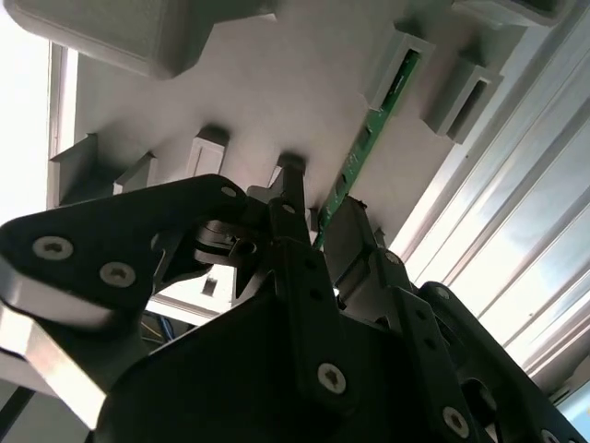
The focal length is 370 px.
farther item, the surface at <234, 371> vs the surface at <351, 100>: the surface at <351, 100>
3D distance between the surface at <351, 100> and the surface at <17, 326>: 17 cm
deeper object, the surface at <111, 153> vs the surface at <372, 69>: the surface at <111, 153>
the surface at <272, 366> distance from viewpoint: 7 cm
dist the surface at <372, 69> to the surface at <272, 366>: 16 cm
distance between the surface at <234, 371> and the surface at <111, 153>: 19 cm
